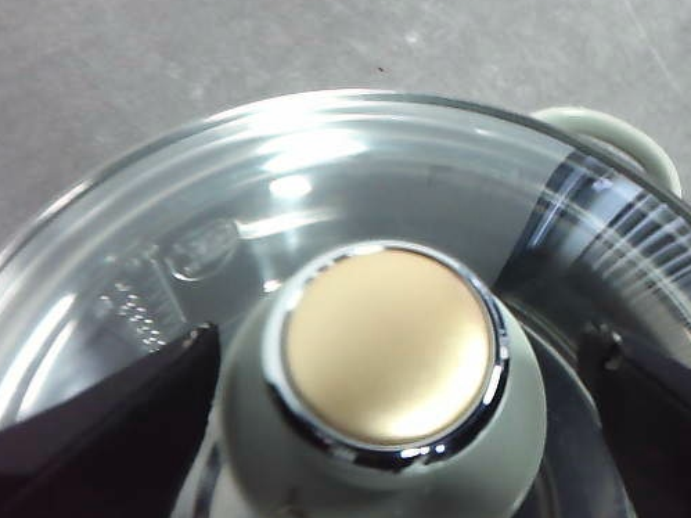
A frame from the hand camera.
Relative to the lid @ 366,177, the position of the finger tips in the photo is lower.
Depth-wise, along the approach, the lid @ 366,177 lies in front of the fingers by 105 millimeters.
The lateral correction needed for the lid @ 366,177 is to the left.
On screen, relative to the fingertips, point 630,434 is lower.
